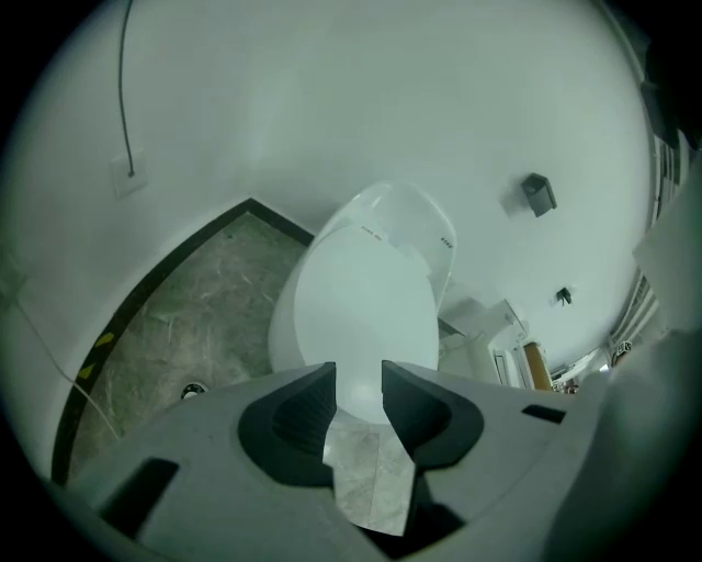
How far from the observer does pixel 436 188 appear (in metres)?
0.64

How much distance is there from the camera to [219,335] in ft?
1.47

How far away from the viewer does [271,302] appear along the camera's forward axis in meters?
0.63

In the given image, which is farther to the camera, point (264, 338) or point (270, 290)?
point (270, 290)

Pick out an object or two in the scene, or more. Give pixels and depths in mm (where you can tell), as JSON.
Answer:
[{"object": "floor drain", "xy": [194, 389]}, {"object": "white toilet", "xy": [355, 296], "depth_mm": 313}]

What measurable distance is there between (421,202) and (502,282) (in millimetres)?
944

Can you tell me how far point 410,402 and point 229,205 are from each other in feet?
3.05

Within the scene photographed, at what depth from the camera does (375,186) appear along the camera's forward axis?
0.42 metres

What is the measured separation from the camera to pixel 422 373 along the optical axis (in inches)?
3.02

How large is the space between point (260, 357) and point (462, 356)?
1.12 m

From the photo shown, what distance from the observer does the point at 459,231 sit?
75.1 centimetres

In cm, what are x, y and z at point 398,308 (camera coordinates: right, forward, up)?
(9.6, 36.7, -6.4)

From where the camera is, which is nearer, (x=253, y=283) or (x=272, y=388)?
(x=272, y=388)

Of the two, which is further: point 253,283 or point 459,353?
point 459,353

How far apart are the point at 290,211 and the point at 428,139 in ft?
2.38

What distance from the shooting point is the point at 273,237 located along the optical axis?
82.4cm

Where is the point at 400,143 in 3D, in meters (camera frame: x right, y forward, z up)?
(0.178, 0.541, 0.552)

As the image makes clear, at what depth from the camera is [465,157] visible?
52.5 centimetres
